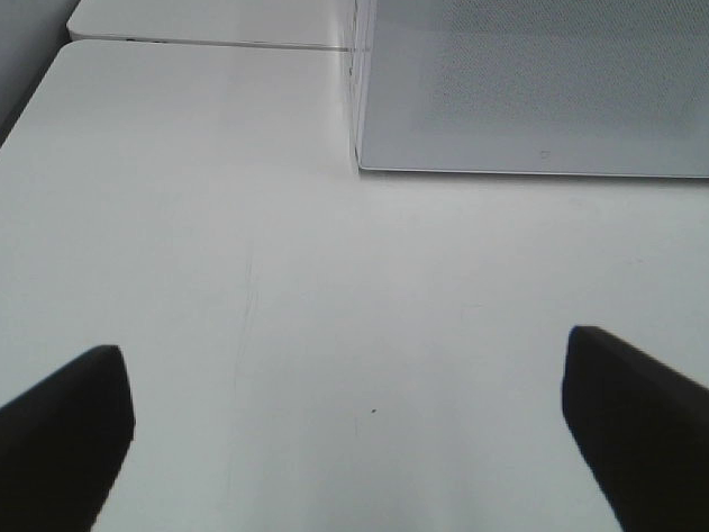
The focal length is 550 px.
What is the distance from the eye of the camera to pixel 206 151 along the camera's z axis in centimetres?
54.9

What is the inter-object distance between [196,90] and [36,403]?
57.9cm

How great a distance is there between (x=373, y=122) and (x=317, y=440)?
266 mm

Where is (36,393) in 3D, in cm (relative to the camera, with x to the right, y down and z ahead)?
(-5.5, 2.2, 9.8)

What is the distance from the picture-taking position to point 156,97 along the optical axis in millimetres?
601

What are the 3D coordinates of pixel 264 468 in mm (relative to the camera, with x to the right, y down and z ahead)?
(-56, 127, 356)

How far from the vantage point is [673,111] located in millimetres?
485

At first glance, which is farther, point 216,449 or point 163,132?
point 163,132

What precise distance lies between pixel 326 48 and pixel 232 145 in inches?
8.58

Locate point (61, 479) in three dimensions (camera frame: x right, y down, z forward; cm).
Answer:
(-4.9, 3.6, 9.6)

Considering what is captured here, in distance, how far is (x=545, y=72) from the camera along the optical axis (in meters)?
0.450

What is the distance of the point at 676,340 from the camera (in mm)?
438

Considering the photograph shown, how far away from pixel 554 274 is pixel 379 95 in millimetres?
211

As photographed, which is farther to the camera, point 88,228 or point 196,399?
point 88,228

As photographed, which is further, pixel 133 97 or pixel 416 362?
pixel 133 97

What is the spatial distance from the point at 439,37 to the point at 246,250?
23.1cm

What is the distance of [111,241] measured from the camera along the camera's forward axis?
467mm

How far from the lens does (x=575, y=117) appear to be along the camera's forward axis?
48.6 cm

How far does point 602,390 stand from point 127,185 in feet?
1.603

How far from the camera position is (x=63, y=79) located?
0.613 m

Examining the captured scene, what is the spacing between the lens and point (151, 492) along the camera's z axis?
34.3 centimetres

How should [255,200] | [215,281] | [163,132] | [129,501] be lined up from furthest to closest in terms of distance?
[163,132] > [255,200] > [215,281] > [129,501]

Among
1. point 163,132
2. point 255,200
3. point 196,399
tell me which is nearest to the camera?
point 196,399
